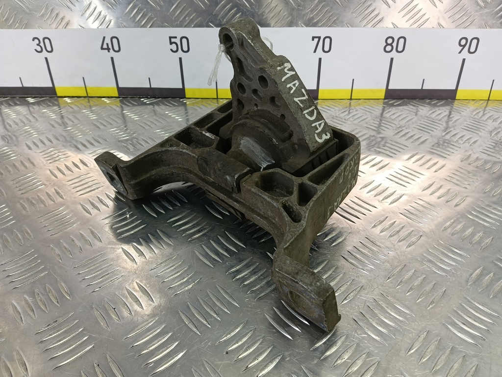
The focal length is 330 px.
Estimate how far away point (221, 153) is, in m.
0.20
